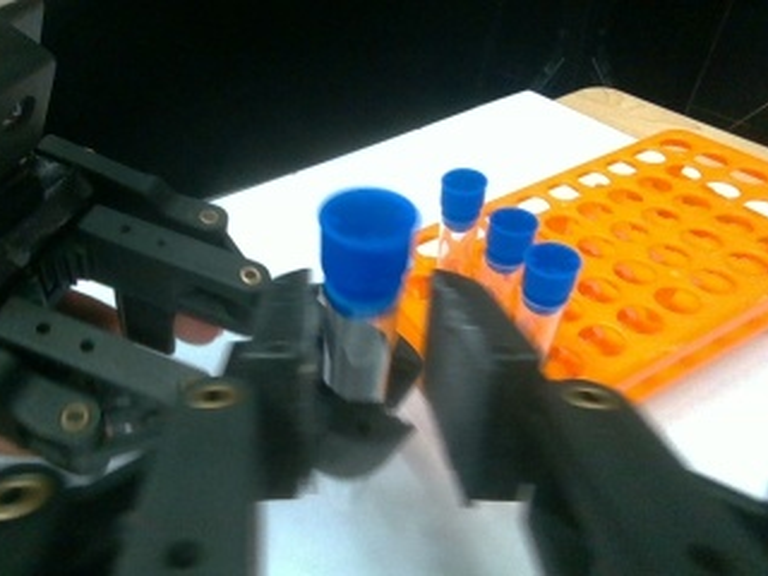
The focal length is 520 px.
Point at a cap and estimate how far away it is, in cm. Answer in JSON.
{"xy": [550, 258], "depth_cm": 15.7}
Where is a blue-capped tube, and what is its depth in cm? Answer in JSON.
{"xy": [366, 214], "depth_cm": 6.8}
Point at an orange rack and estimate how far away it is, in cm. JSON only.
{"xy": [692, 222], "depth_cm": 26.4}
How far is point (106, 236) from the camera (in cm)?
11.2
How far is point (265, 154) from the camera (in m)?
1.05
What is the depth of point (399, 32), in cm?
109.6
